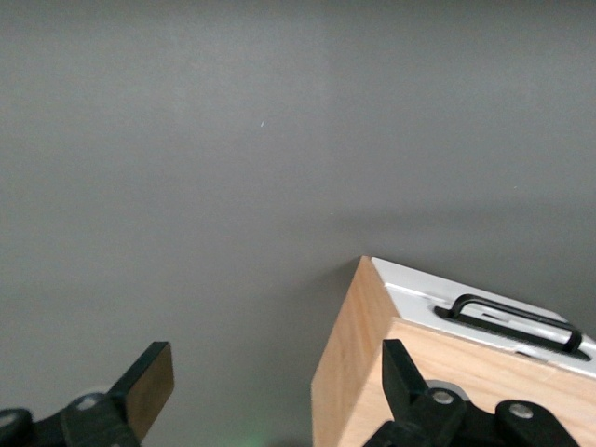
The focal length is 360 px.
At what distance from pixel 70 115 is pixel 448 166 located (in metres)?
0.564

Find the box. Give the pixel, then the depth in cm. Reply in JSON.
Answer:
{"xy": [359, 372], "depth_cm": 42.3}

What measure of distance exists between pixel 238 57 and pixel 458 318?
44.9 centimetres

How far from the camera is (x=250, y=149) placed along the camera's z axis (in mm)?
535

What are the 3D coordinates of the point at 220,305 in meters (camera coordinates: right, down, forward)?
(-0.135, 0.132, 0.605)

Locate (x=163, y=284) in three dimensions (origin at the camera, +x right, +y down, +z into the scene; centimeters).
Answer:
(-22.8, 9.4, 59.6)

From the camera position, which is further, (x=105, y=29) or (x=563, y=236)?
(x=563, y=236)

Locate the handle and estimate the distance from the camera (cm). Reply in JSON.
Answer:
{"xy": [519, 312], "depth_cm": 43.6}

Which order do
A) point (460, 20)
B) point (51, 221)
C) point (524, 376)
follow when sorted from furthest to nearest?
point (51, 221), point (460, 20), point (524, 376)

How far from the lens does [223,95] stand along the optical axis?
515mm

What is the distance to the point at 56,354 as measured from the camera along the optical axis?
0.635 metres

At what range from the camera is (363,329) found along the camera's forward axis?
458mm

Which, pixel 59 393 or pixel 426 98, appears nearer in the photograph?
pixel 426 98

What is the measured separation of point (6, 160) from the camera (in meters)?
0.542

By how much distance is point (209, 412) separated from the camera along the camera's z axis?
66.7 cm

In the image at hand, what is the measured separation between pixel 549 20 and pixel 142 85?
56.9cm

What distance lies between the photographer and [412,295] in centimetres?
45.9

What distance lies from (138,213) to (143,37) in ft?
0.832

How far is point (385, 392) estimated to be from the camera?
14.8 cm
